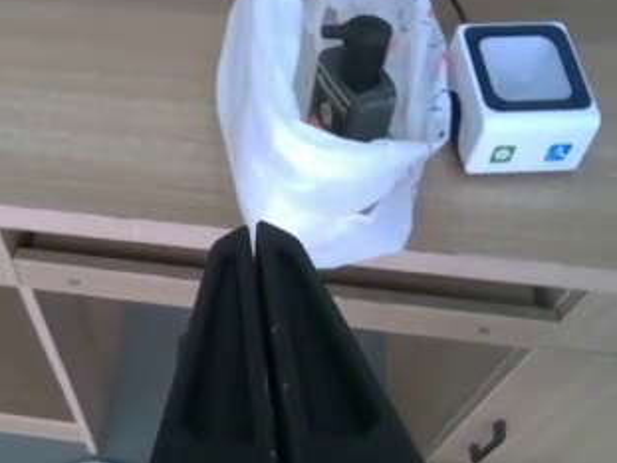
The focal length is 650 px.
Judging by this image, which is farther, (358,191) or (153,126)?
(153,126)

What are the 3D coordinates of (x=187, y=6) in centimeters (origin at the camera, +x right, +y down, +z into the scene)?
(-11.5, -20.9, 61.0)

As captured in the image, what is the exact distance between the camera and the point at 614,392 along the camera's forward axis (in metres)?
0.68

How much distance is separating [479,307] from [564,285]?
3.31 inches

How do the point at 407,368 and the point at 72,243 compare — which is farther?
the point at 407,368

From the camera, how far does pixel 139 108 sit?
518 millimetres

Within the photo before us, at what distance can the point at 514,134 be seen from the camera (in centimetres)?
49.7

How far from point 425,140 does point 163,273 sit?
0.752 ft

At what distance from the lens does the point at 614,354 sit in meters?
0.61

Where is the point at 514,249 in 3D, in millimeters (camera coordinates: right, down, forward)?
(139, 13, 488)

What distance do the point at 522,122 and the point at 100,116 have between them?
312mm

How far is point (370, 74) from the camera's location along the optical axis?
1.397ft

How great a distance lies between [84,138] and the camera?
0.49 meters

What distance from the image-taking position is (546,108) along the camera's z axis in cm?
50.2

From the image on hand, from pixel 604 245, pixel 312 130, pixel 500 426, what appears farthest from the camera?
pixel 500 426

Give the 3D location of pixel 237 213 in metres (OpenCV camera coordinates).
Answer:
(-0.054, -0.013, 0.473)

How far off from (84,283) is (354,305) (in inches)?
9.16

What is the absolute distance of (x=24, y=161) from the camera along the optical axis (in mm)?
465

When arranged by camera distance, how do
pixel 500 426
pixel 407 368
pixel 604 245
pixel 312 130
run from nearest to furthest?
pixel 312 130
pixel 604 245
pixel 500 426
pixel 407 368

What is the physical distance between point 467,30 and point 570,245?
17.6cm

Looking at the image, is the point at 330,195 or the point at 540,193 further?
the point at 540,193

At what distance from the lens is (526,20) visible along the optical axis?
667 mm

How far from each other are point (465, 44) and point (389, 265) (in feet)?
0.58
